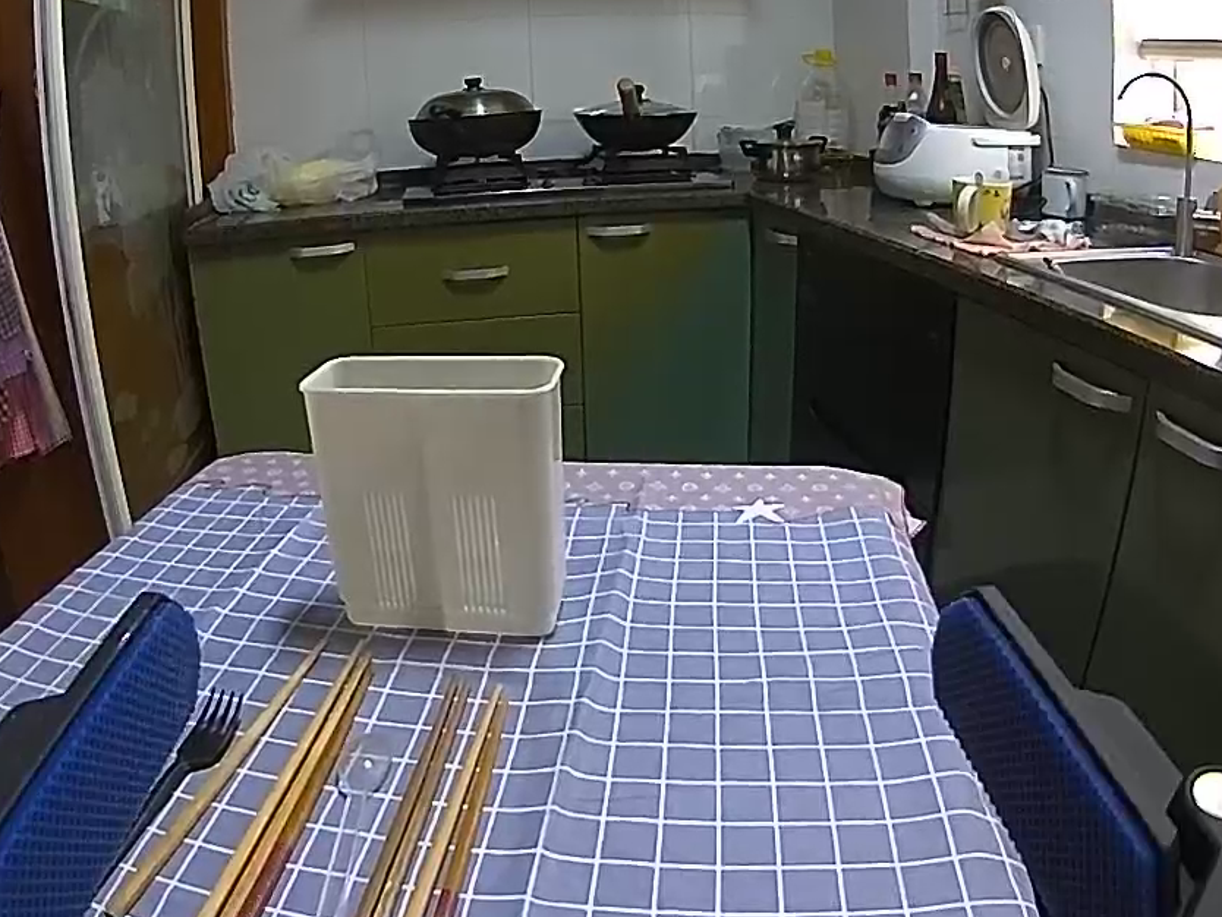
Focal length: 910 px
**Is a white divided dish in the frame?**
no

